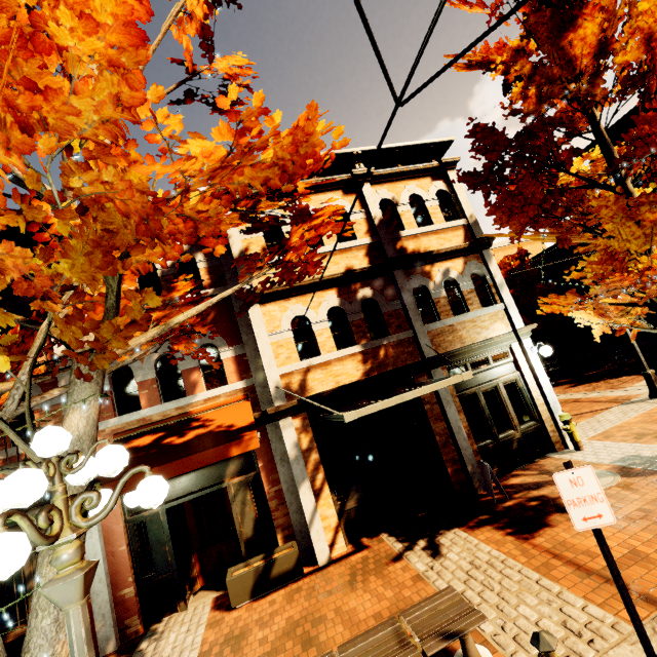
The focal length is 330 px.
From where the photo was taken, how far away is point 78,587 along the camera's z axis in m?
2.34

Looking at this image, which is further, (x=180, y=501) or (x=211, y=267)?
(x=211, y=267)

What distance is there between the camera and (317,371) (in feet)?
26.6

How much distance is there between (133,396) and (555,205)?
10.0 metres

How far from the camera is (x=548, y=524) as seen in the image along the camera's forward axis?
5.79m

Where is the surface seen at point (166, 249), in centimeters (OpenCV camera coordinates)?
(-135, -66, 275)

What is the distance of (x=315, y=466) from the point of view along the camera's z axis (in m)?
7.52

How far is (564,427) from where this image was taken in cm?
846

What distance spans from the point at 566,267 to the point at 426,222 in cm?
2627

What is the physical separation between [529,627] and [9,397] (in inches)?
242

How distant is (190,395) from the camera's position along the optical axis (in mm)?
7723

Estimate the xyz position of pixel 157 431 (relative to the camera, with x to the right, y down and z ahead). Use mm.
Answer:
(-3770, 2276, 7246)

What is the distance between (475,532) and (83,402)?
6829 mm

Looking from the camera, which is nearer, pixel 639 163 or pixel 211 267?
pixel 639 163

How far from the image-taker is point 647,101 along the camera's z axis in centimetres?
574

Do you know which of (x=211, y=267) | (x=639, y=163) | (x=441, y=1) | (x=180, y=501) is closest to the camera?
(x=441, y=1)

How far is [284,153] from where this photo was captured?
2898 millimetres

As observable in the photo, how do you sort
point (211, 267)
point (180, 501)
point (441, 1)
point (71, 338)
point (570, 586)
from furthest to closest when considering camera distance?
point (211, 267) → point (180, 501) → point (570, 586) → point (71, 338) → point (441, 1)

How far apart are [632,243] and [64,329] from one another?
8.53m

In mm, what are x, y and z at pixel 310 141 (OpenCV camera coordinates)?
(-158, -1644, 2883)

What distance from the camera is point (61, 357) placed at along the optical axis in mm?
2908

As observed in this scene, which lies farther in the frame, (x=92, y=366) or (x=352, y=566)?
(x=352, y=566)

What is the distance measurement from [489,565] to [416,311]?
553 centimetres
